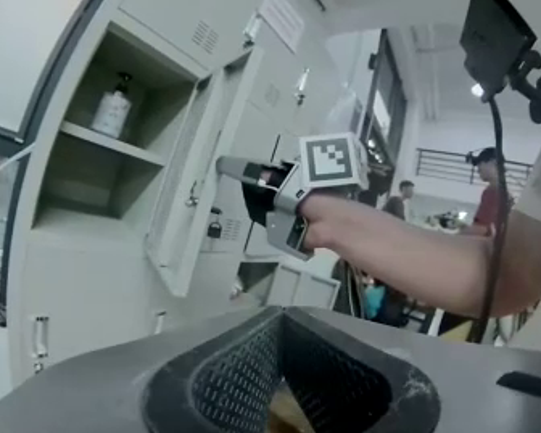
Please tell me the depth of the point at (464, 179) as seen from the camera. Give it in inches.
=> Roughly 197.2 inches.
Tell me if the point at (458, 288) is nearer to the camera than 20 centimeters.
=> No.
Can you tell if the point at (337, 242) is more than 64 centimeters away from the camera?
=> No.
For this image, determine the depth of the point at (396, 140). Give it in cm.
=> Close to 529.4 centimeters.
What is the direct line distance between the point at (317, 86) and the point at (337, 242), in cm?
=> They're about 85.7 centimeters apart.
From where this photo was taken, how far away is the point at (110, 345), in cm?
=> Approximately 51.5 centimeters.
